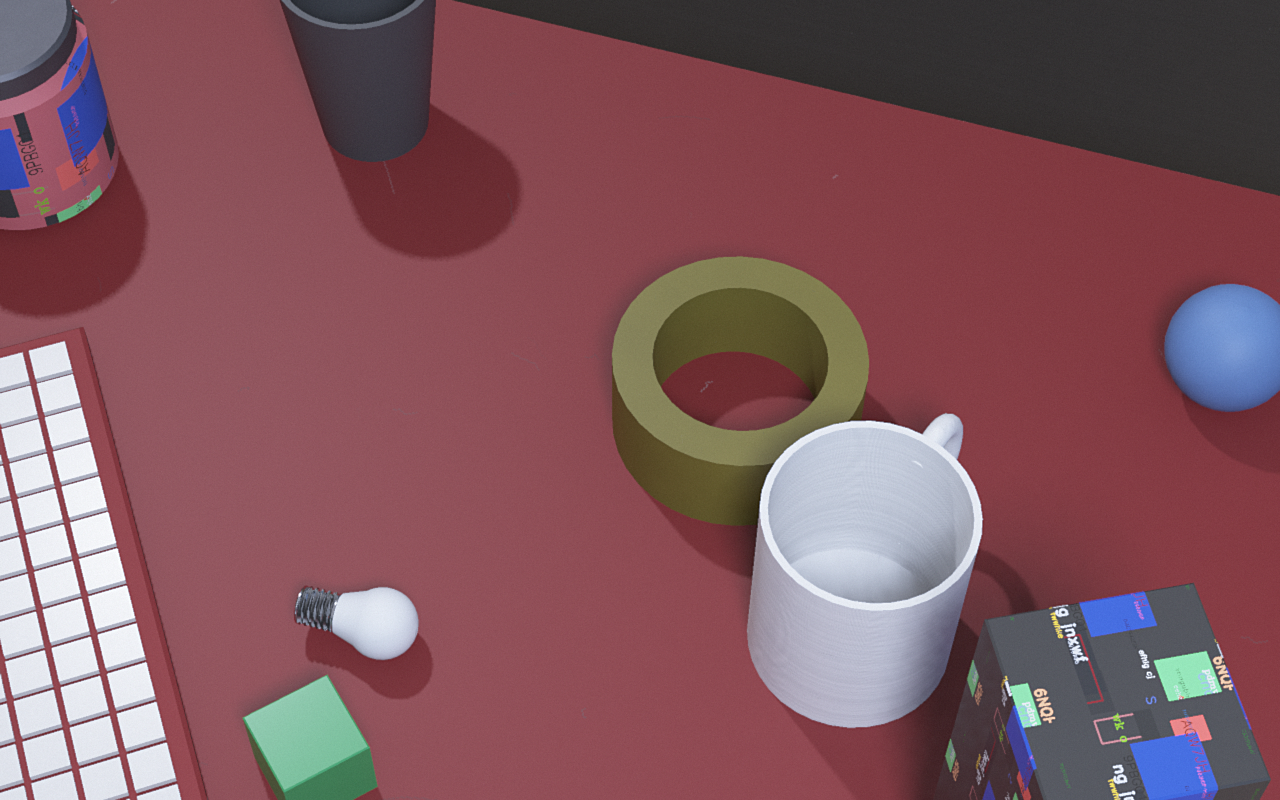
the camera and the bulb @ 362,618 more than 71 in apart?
No
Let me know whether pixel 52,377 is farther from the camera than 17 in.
Yes
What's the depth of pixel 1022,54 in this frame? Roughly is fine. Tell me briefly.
Estimated at 57 in.
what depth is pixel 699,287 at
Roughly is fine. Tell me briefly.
Around 39 in.
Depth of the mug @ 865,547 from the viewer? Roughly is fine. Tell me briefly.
38 in from the camera.
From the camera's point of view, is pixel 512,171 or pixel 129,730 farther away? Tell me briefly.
Pixel 512,171 lies farther out.
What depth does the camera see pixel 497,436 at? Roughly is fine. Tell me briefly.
39 in or so.
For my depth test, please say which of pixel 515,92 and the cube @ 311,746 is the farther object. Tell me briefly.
Pixel 515,92 is the farther one.
